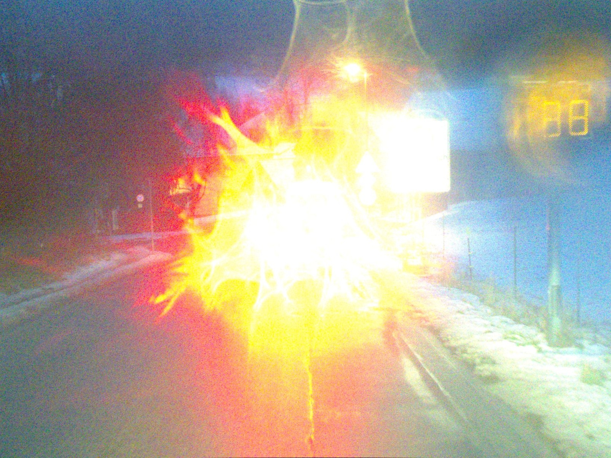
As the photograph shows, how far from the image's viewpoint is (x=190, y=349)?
14601mm

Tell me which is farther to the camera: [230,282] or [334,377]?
[230,282]

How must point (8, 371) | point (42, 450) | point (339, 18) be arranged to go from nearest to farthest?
point (42, 450), point (8, 371), point (339, 18)

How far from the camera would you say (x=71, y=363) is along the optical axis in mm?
13630

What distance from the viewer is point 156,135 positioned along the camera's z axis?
49.7m

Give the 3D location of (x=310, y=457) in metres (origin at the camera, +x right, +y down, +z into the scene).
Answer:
(0.03, 1.41, 8.16)

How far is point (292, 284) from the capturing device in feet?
84.9

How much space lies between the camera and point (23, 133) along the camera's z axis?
29.6 m

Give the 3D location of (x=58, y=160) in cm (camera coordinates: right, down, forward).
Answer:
(-580, -160, 3078)

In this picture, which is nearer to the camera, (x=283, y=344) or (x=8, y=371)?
(x=8, y=371)

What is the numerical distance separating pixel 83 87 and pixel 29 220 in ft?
37.8

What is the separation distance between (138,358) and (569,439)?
20.8 feet

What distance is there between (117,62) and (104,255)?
7993 mm

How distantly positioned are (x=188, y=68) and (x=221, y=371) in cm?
6888

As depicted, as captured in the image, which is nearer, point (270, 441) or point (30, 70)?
point (270, 441)

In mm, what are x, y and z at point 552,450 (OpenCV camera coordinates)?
(1577, 1403, 8358)

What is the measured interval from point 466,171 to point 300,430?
19.9 metres

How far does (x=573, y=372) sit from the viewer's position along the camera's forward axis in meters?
12.0

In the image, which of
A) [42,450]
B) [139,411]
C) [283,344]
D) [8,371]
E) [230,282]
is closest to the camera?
[42,450]

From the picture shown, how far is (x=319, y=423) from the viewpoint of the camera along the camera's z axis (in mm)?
9347

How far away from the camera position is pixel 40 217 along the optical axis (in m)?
35.3

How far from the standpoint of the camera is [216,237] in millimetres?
25878

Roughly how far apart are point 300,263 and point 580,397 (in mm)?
15737
